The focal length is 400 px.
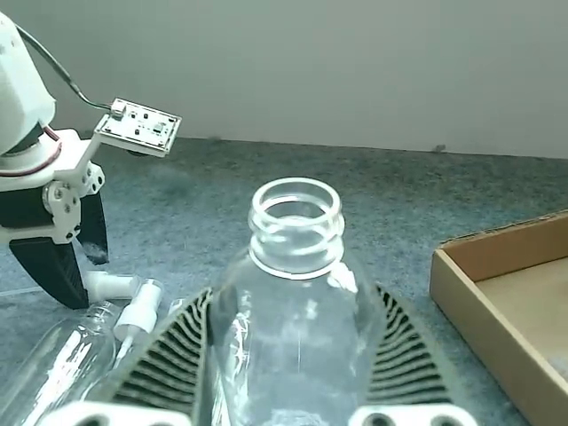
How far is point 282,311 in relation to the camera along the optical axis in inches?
4.09

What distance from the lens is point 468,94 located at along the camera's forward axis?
15.99 inches

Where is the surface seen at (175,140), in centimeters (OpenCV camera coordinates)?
(-15.7, -9.5, 52.5)

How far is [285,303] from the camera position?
104 mm

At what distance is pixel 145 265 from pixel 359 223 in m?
0.182

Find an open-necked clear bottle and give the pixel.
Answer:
(295, 293)

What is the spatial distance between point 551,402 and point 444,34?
327mm

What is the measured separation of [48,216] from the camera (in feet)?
0.765

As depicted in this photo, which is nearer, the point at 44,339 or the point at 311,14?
the point at 44,339

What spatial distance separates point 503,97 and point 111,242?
0.396 m

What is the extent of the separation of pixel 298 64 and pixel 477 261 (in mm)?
285

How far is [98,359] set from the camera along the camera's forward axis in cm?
23.1

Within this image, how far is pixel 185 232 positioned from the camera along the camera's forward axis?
0.356 meters

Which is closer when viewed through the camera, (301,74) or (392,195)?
(392,195)

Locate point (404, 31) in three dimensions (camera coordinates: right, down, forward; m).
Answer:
(0.106, -0.177, 0.391)

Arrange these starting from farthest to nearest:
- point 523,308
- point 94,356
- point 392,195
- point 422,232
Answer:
1. point 392,195
2. point 422,232
3. point 523,308
4. point 94,356

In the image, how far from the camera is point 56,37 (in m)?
0.508

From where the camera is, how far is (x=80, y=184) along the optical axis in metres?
0.249
